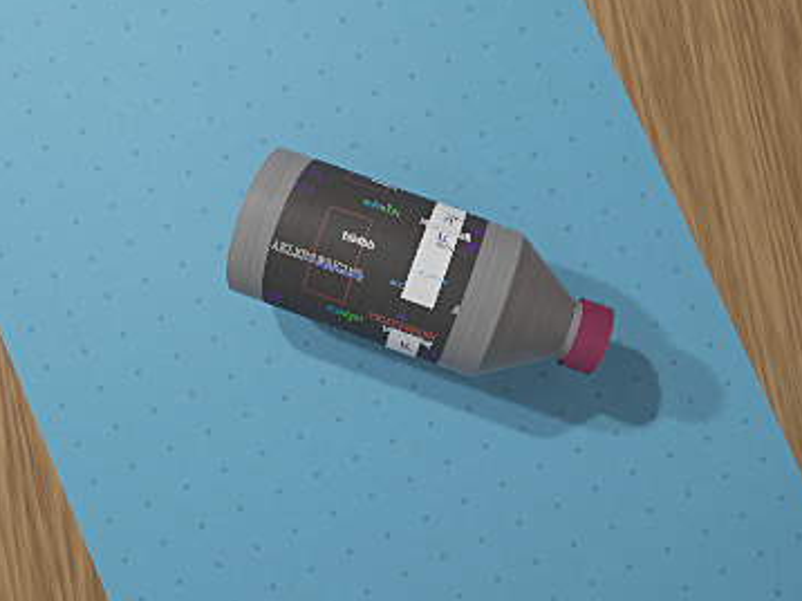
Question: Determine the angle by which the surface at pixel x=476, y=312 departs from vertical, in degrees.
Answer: 77

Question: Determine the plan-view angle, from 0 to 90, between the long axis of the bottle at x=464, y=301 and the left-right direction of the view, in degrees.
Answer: 20

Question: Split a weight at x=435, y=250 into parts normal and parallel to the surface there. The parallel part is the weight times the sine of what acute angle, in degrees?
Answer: 19

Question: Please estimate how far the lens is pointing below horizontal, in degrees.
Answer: 88

